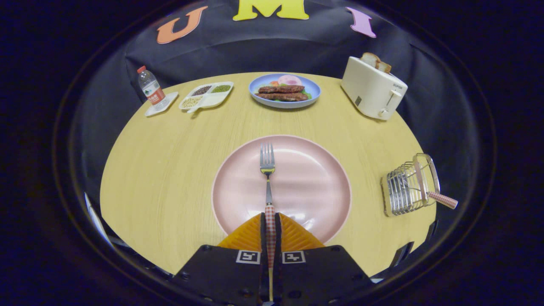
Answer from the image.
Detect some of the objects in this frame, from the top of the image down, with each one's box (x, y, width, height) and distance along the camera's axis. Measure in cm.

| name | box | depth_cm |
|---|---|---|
| white toaster | [341, 57, 67, 63] | 23.8 |
| blue plate | [249, 74, 72, 34] | 36.7 |
| white divided tray | [179, 82, 55, 31] | 32.9 |
| grilled steak | [258, 85, 46, 8] | 31.0 |
| grilled steak | [256, 92, 52, 10] | 29.6 |
| pink plate | [212, 135, 139, 108] | 20.4 |

